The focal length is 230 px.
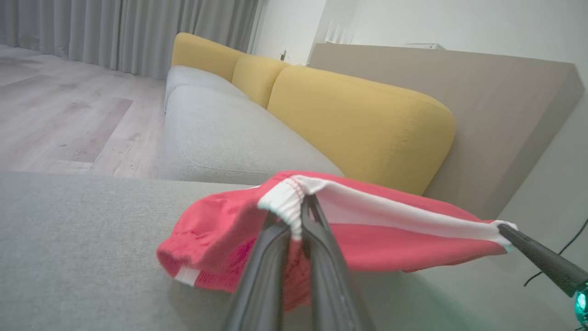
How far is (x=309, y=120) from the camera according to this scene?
1.117 metres

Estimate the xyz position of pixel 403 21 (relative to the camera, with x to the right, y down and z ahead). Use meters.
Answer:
(0.695, -0.985, 1.402)

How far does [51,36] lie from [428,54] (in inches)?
152.51

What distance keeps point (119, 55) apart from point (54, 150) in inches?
103.76

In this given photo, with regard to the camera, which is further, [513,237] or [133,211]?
[133,211]

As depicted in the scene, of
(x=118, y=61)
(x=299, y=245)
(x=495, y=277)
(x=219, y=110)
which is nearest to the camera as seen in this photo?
(x=299, y=245)

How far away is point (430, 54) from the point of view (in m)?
0.944

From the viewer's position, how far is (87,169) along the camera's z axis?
0.880 m

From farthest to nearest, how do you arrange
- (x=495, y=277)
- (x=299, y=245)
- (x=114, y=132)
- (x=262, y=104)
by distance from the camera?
(x=262, y=104) > (x=114, y=132) > (x=495, y=277) > (x=299, y=245)

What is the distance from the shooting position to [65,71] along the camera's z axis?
2.051 m

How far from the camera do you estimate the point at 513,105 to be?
2.261 feet

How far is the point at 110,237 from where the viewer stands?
216 millimetres

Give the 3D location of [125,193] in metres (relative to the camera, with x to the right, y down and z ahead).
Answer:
(-0.221, 0.024, 0.288)

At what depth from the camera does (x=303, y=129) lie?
1160 mm

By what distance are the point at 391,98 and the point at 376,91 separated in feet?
0.272

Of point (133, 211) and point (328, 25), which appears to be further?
point (328, 25)

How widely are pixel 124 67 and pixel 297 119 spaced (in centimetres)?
298.5

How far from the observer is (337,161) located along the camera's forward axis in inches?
35.71

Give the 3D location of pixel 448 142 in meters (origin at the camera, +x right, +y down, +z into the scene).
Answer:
(0.549, -0.119, 0.790)

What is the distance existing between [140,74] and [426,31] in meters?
3.357

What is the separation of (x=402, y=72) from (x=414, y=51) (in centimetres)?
9.6

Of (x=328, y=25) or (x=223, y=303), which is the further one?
(x=328, y=25)

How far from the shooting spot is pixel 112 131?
1258mm
